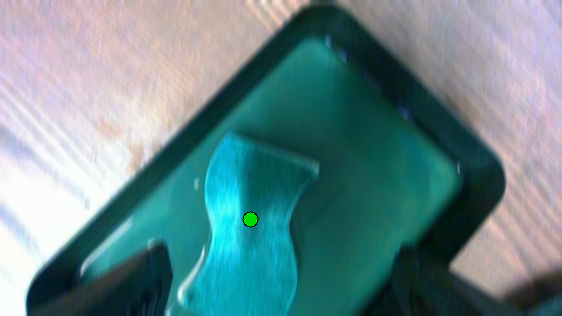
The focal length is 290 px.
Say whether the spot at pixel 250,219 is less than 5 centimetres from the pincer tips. No
